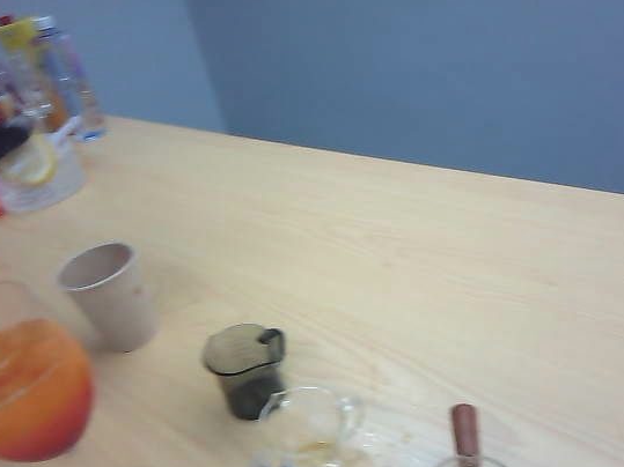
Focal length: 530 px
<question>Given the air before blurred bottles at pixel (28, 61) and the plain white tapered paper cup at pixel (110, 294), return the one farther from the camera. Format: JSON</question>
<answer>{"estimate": "air before blurred bottles"}</answer>
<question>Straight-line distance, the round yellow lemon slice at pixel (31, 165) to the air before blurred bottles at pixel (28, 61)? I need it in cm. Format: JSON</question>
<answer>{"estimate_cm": 70.6}</answer>
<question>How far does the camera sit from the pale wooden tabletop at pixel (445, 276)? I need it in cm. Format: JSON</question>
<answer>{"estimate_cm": 55.3}</answer>
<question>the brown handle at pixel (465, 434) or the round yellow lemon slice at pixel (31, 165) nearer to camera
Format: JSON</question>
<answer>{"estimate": "brown handle"}</answer>
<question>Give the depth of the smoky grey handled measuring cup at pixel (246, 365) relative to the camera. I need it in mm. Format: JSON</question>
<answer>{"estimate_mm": 443}</answer>
